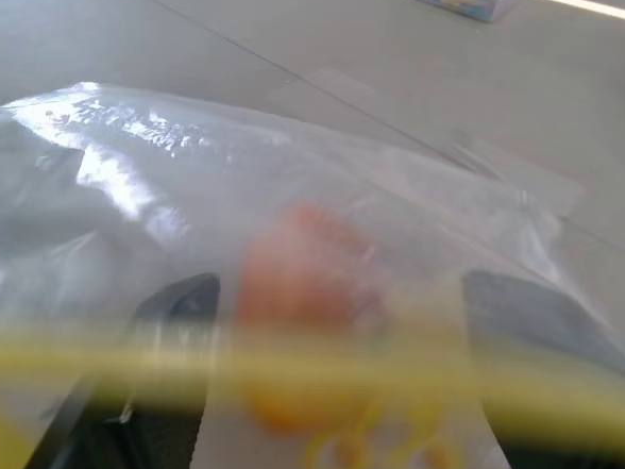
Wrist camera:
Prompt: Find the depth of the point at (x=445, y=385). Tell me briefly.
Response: About 14.3 cm from the camera.

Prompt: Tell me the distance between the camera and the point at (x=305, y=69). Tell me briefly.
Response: Approximately 30.2 cm.

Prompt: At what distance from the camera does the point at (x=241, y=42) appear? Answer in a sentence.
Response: The point at (x=241, y=42) sits about 32.6 cm away.

